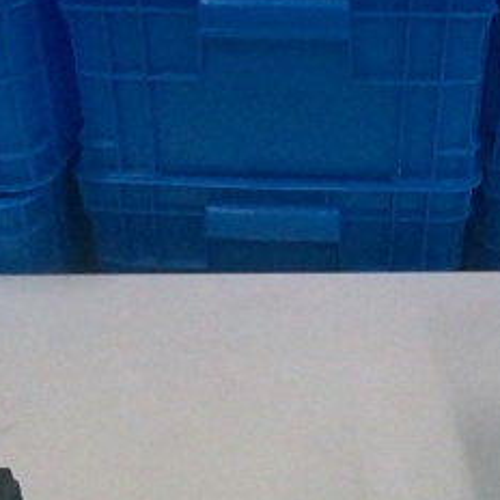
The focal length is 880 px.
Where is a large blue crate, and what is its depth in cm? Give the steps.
Position in the image: (330, 67)
Opposite edges: (74, 35), (485, 35)
Span in the image = 485 - 74 = 411 px
Actual span ≈ 28.4 cm
Distance = focal length * actual span / span in the image = 880 * 28.4 / 411 = 60.8 cm
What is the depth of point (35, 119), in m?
0.61
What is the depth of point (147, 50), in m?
0.60
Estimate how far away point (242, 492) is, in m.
0.44
